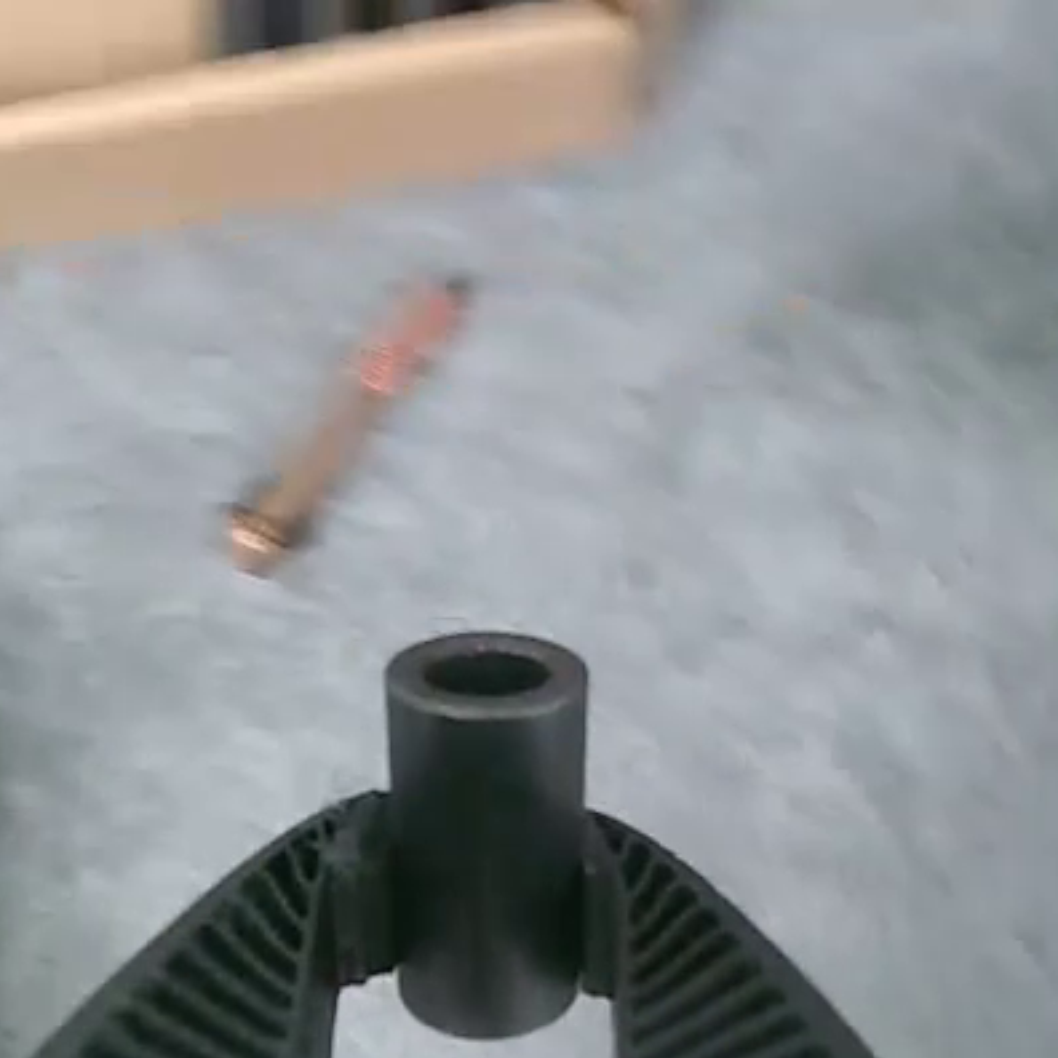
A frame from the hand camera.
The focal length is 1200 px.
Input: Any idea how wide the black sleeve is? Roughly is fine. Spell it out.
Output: two centimetres
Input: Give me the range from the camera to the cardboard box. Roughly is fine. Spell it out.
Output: twenty-one centimetres
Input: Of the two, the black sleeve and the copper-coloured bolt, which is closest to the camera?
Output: the black sleeve
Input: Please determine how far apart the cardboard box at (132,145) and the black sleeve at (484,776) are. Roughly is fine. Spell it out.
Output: fifteen centimetres
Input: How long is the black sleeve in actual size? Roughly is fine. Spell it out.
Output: four centimetres
